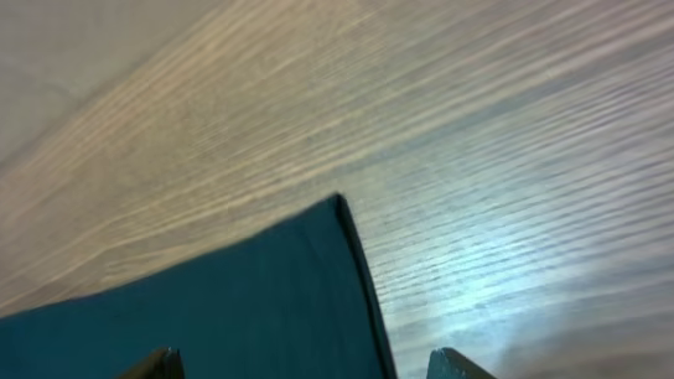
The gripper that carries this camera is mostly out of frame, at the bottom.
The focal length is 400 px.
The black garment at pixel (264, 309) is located 13.4 centimetres from the end effector's fingertips.
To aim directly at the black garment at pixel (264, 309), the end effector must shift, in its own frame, down.
